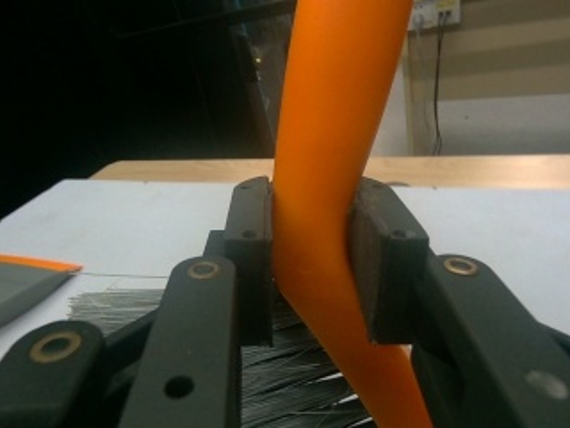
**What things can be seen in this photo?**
A gripper holding a brush by its handle, a grey object with a coloured edge at the left, a table with a white surface, and a wall with cables behind.

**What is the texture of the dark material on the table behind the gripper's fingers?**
It is made of many thin, straight bristles lying close together.

**How distant is point (544, 90) from the brush seen at (332, 179) (mm)? Digits only.**
1519

**I want to know how far point (544, 90) is from the camera. Report lengths in mm. Digits only.**
1283

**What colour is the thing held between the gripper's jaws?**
Orange

**What's the distance from my viewpoint to the brush seen at (332, 179) (mm)? Digits only.**
88

